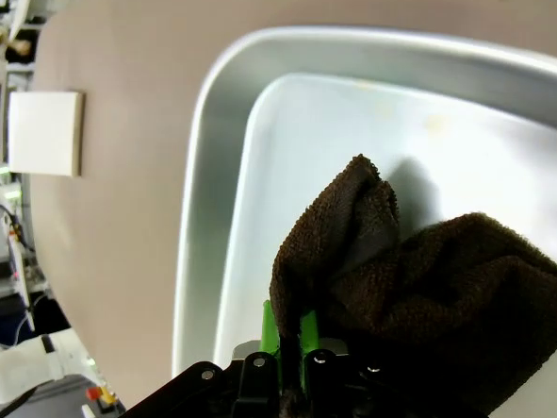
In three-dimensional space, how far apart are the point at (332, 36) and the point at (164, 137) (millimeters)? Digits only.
164

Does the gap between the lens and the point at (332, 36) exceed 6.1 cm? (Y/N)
Y.

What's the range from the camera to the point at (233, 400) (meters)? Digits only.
0.092

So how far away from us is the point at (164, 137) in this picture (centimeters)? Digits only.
24.5

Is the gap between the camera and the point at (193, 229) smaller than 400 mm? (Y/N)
Y.

